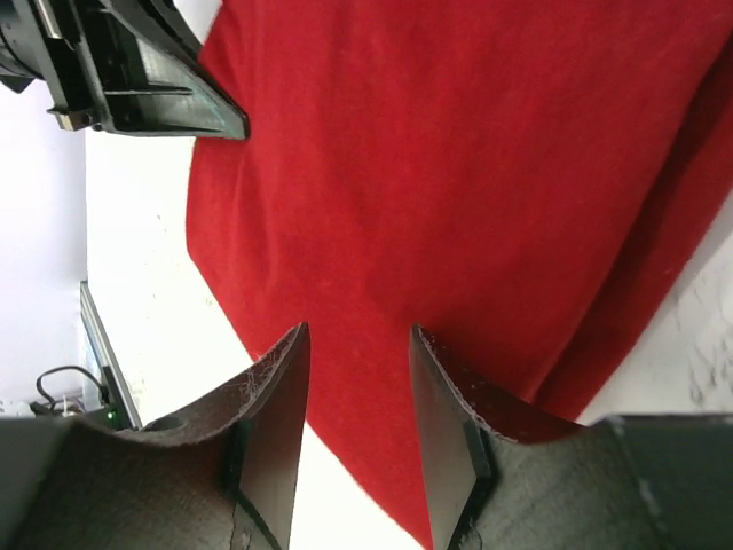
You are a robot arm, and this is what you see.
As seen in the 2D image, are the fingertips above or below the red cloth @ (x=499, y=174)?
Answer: below
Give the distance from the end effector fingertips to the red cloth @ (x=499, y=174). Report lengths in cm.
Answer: 6.8
